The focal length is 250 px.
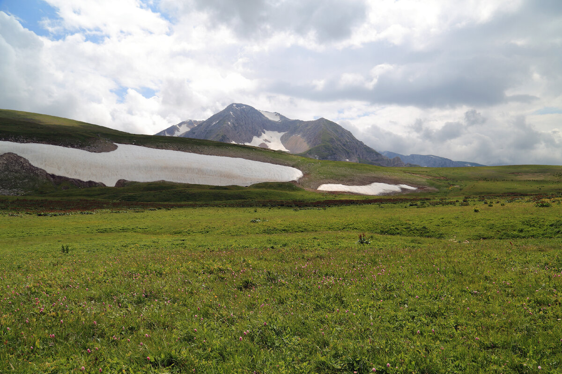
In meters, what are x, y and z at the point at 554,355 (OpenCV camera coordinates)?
(6.19, 3.80, 5.58)

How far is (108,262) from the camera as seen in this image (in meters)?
14.8

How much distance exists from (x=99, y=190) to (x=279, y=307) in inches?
3618

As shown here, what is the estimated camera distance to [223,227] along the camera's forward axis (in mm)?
32625

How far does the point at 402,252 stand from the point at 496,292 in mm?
6549

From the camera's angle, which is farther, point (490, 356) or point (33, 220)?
point (33, 220)

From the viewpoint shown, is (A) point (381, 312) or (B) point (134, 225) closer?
(A) point (381, 312)

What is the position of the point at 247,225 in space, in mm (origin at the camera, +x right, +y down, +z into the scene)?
(-4536, 5170, 33438)

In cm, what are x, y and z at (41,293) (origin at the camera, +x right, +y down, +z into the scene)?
(-958, 426, 987)

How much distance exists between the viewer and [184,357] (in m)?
5.88

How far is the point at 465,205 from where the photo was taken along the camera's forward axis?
42.2 metres

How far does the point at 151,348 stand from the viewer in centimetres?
613

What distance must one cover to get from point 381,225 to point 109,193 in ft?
262

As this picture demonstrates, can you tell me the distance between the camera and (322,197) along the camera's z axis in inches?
2968

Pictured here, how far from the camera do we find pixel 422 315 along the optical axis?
772 cm

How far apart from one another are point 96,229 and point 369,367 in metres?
38.5

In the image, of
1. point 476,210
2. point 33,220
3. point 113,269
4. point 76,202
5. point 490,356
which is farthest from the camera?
point 76,202

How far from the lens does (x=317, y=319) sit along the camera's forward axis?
7648 millimetres

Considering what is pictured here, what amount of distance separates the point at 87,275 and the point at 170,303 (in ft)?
20.4

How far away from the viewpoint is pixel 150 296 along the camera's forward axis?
982 centimetres

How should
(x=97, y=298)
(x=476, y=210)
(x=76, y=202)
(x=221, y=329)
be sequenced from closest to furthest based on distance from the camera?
(x=221, y=329) → (x=97, y=298) → (x=476, y=210) → (x=76, y=202)

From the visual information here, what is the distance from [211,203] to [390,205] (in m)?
41.4

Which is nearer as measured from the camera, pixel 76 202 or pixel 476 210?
pixel 476 210
